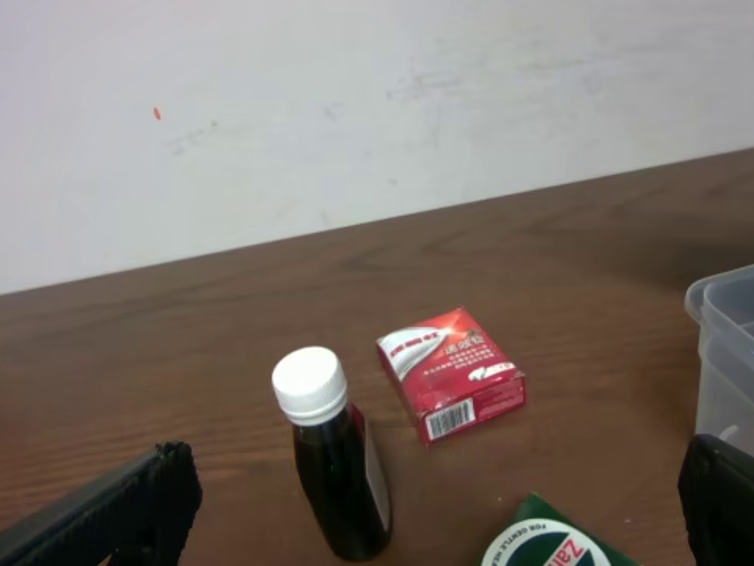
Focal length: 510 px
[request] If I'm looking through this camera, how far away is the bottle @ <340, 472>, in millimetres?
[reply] 231 mm
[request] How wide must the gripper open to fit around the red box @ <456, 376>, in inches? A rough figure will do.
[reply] 3 in
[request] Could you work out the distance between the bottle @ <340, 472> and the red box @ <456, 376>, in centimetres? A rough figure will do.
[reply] 11 cm
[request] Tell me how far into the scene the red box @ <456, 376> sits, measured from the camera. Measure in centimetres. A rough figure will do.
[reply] 32 cm
